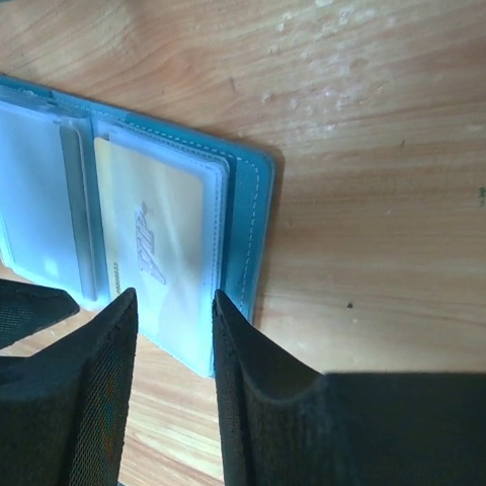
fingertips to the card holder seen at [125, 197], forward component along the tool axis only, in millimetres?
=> About 36 mm
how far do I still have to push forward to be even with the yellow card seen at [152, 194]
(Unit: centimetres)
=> About 2.9 cm
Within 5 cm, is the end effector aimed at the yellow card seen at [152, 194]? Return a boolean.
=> True
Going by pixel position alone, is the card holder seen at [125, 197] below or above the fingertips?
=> Above
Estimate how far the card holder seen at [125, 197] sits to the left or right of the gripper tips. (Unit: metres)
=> 0.019 m to the left
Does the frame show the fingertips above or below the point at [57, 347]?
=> Above
